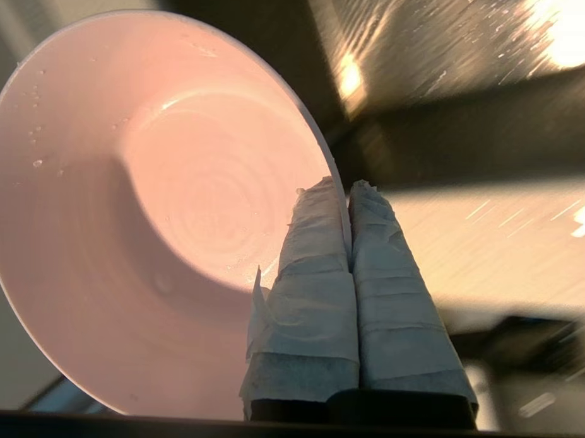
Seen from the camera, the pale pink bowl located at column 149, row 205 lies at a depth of 16.2 centimeters.
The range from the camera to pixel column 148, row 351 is 14.8 centimeters.
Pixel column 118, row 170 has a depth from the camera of 15.5 centimeters.
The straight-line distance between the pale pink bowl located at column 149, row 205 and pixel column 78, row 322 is 4.9 centimeters.
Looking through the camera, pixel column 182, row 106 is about 14.6 centimeters away.
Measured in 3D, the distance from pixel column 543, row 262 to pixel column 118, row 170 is 24.9 centimeters.
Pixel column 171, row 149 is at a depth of 15.3 centimeters.
